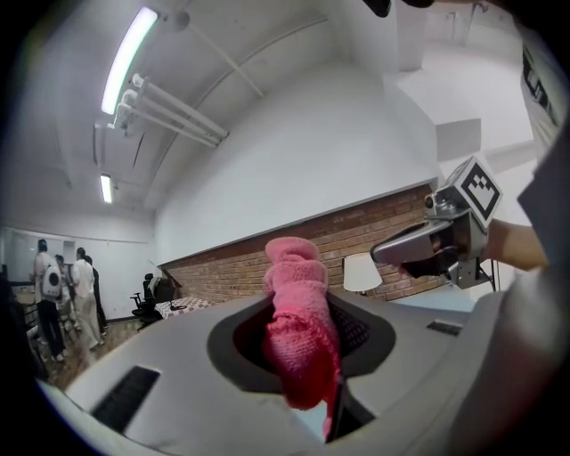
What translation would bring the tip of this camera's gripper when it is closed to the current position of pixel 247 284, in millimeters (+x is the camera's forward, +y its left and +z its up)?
(1113, 439, -536)

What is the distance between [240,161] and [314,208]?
0.913 metres

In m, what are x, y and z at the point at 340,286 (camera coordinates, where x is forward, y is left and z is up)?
(0.844, -0.340, -0.423)

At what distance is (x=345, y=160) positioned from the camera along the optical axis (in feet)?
2.496

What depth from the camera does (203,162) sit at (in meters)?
1.620

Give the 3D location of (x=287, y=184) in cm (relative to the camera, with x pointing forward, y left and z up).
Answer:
(93.9, 2.7, 28.8)

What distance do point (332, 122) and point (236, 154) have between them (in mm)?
981

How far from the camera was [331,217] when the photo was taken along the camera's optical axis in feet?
3.011

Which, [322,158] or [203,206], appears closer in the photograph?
[322,158]

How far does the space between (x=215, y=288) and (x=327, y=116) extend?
213.1 centimetres

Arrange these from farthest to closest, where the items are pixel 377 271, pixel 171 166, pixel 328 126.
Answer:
pixel 171 166 → pixel 328 126 → pixel 377 271

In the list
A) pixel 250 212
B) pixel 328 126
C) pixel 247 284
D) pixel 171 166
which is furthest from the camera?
pixel 171 166

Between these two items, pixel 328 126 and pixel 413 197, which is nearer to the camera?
pixel 413 197

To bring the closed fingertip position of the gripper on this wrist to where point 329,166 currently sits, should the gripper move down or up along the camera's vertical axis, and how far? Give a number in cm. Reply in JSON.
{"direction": "up", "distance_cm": 42.5}

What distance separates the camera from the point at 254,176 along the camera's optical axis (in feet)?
3.606

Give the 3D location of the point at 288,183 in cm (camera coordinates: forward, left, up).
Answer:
(93.7, 2.1, 29.4)

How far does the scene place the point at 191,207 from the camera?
1644 millimetres

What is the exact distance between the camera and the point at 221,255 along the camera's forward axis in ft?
4.741

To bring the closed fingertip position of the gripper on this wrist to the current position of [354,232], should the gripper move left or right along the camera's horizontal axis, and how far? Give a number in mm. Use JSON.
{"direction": "right", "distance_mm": 414}

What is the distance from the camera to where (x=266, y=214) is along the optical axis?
1002 millimetres

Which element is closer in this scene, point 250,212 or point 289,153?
point 289,153

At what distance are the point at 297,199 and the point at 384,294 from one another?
0.857m

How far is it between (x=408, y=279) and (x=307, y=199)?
2.717 ft

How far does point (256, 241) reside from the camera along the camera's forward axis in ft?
3.960

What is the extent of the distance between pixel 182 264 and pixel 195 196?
1.369m

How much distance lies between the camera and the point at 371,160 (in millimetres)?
686

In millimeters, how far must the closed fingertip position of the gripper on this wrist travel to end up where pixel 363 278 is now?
654
